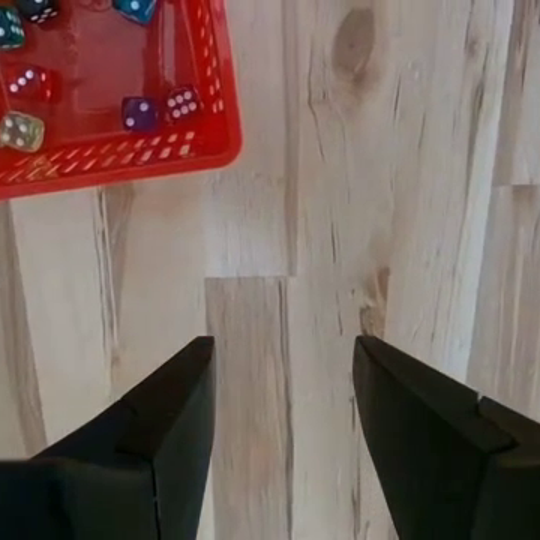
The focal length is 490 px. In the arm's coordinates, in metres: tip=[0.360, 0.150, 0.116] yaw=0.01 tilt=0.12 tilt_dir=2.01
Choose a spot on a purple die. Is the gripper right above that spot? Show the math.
Purple die: pixel (140, 117)
Going straight down, the gripper lands at: (281, 242)
Gap right in the picture ≈ -0.058 m
Gap up in the picture ≈ 0.056 m
Picture right, in the arm's axes = (cos(yaw), sin(yaw)) = (cos(0.01), sin(0.01)) = (1.000, 0.010)
Picture up, in the arm's axes = (-sin(yaw), cos(yaw)) = (-0.010, 1.000)
Move = gap right · picture right + gap up · picture up = -0.058 · (1.000, 0.010) + 0.056 · (-0.010, 1.000) = (-0.059, 0.055) m
Goal = tip + move = (0.360, 0.150) + (-0.059, 0.055) = (0.301, 0.205) m
Distance to move = √((-0.059)² + 0.055²) = 0.081 m
Lined up (within 0.02 m)? 0.081 ≥ 0.02, so no
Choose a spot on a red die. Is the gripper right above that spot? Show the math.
Red die: pixel (30, 80)
Going straight down, the gripper lands at: (281, 242)
Gap right in the picture ≈ -0.104 m
Gap up in the picture ≈ 0.070 m
Picture right, in the arm's axes = (cos(yaw), sin(yaw)) = (cos(0.01), sin(0.01)) = (1.000, 0.010)
Picture up, in the arm's axes = (-sin(yaw), cos(yaw)) = (-0.010, 1.000)
Move = gap right · picture right + gap up · picture up = -0.104 · (1.000, 0.010) + 0.070 · (-0.010, 1.000) = (-0.105, 0.069) m
Goal = tip + move = (0.360, 0.150) + (-0.105, 0.069) = (0.255, 0.219) m
Distance to move = √((-0.105)² + 0.069²) = 0.126 m
Lined up (within 0.02 m)? 0.126 ≥ 0.02, so no
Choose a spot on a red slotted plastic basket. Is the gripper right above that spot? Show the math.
Red slotted plastic basket: pixel (117, 59)
Going straight down, the gripper lands at: (281, 242)
Gap right in the picture ≈ -0.069 m
Gap up in the picture ≈ 0.080 m
Picture right, in the arm's axes = (cos(yaw), sin(yaw)) = (cos(0.01), sin(0.01)) = (1.000, 0.010)
Picture up, in the arm's axes = (-sin(yaw), cos(yaw)) = (-0.010, 1.000)
Move = gap right · picture right + gap up · picture up = -0.069 · (1.000, 0.010) + 0.080 · (-0.010, 1.000) = (-0.070, 0.079) m
Goal = tip + move = (0.360, 0.150) + (-0.070, 0.079) = (0.290, 0.229) m
Distance to move = √((-0.070)² + 0.079²) = 0.106 m
Lined up (within 0.02 m)? 0.106 ≥ 0.02, so no
